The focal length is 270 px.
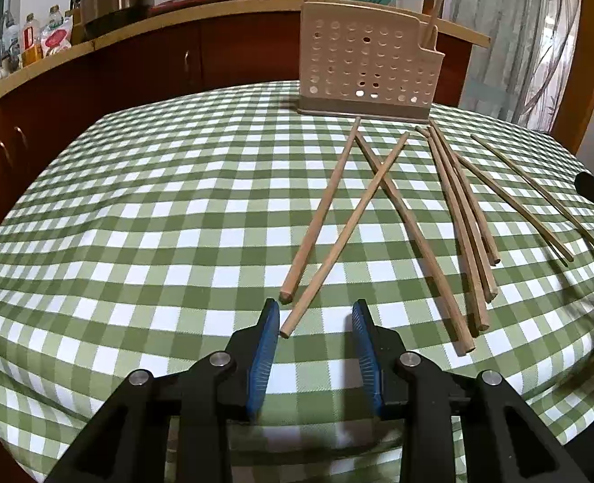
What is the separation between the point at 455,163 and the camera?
23.1cm

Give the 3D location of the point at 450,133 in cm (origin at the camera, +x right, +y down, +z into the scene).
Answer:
(20.5, -14.8, 30.9)

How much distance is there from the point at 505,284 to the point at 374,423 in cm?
12.3

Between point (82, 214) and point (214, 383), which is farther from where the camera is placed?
point (82, 214)

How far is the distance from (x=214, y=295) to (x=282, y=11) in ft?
2.19

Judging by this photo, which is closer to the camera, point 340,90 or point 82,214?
point 82,214

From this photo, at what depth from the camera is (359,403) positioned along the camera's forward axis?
9.8cm

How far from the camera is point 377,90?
289mm

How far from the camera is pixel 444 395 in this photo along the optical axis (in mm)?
58

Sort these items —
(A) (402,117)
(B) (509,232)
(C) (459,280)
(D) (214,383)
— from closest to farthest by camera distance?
(D) (214,383)
(C) (459,280)
(B) (509,232)
(A) (402,117)

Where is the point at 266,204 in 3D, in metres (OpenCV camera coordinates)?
(-0.021, -0.025, 0.187)

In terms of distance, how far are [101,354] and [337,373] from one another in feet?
0.39

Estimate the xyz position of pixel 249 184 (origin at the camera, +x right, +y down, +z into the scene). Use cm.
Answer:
(-3.7, -4.4, 20.7)

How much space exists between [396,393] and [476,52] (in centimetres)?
184.6

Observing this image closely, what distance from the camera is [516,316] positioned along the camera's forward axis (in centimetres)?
12.0

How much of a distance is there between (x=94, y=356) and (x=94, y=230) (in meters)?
0.10

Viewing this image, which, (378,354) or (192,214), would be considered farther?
(192,214)

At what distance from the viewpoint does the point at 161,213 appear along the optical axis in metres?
0.18

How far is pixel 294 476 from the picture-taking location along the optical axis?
7.7 cm

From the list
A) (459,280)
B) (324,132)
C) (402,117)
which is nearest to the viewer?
(459,280)

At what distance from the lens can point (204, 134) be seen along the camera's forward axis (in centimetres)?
27.8

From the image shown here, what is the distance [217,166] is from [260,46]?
534 millimetres

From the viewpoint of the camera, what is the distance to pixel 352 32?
23.6 cm
